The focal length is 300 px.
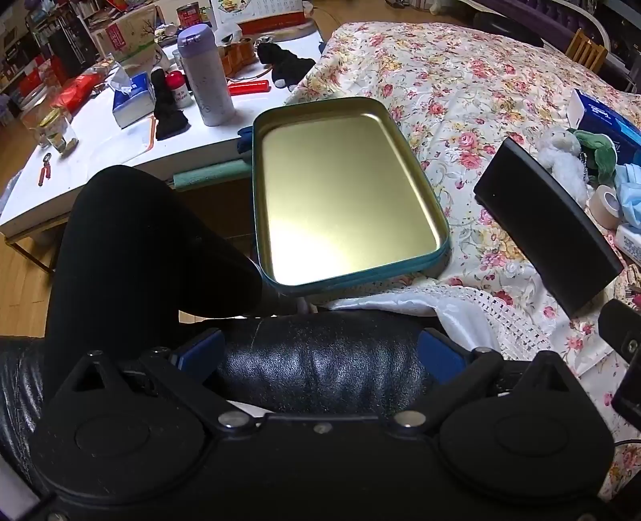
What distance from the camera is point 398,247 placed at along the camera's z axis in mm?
306

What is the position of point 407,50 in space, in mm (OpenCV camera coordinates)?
(148, -371, 418)

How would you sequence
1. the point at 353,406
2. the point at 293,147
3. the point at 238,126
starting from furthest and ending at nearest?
the point at 238,126
the point at 293,147
the point at 353,406

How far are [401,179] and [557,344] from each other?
10.09 inches

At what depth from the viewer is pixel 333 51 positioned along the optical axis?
0.446 meters

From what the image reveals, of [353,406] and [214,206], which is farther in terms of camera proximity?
[214,206]

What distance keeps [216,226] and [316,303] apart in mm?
467

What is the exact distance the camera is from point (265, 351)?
0.224 m

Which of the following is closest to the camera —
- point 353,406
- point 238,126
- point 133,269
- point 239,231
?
point 133,269

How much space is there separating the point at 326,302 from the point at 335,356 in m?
0.085

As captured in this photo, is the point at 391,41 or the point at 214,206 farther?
the point at 214,206

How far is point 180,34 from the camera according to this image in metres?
0.311

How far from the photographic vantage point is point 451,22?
4.844 feet

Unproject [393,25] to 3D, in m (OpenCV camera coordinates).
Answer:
(0.150, -0.506, 0.483)

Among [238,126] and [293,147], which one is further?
[238,126]

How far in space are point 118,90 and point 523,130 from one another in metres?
0.712

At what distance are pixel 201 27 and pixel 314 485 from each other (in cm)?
50.2

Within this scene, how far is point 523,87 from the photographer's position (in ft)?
1.121

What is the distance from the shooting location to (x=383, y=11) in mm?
1572

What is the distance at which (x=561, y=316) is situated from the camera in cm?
20.0

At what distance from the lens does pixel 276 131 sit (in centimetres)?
41.4

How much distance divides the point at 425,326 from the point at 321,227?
161 mm

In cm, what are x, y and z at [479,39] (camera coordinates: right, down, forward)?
(33.0, -46.9, 43.9)
